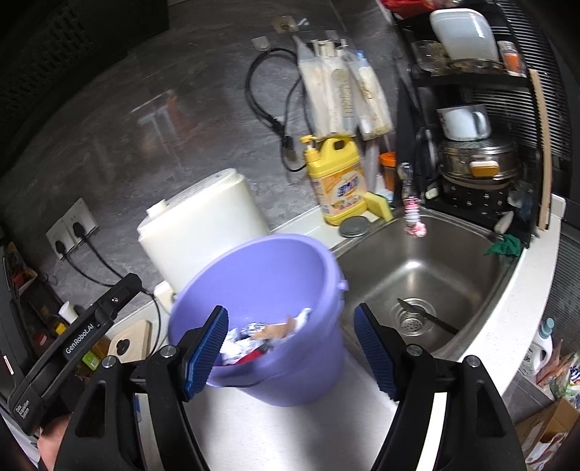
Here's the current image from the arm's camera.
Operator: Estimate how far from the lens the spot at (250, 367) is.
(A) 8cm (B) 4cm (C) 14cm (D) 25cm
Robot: C
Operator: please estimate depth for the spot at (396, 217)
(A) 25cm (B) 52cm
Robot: B
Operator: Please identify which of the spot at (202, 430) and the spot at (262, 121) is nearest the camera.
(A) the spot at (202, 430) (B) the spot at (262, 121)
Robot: A
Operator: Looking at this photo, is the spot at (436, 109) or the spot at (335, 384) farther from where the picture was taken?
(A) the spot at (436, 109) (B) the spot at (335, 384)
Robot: A
